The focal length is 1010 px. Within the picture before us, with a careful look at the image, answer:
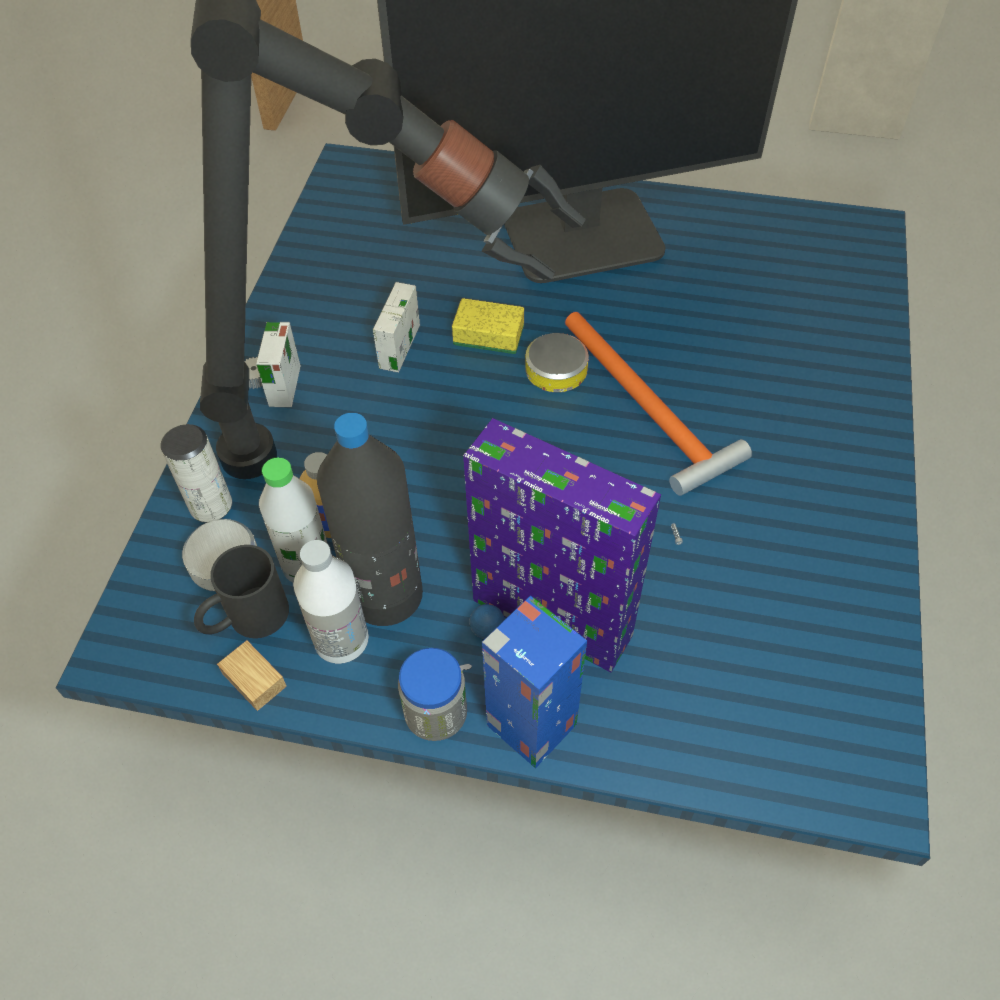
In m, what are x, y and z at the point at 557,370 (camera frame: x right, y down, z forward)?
(0.077, -0.173, 1.348)

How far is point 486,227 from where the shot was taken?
103.2 cm

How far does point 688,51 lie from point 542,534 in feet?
2.46

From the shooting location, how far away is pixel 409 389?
137.9 centimetres

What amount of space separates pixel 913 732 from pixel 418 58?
0.98m

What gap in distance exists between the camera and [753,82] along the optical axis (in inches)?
55.34

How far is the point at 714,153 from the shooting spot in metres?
1.49

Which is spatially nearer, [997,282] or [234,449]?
[234,449]

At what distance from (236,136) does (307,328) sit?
0.55 meters

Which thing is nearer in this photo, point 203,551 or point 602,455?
point 203,551

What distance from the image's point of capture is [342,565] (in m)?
1.05

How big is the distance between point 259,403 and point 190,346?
53.89 inches

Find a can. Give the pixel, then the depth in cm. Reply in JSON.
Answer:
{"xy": [196, 472], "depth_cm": 117.2}

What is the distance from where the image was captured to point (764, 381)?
1379 millimetres

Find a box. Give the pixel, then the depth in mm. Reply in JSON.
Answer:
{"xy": [557, 536], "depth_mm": 975}

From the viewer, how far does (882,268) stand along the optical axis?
150.5 cm

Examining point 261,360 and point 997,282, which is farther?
point 997,282

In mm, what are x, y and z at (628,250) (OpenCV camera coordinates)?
(193, -375, 1520)

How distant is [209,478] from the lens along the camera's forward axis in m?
1.19
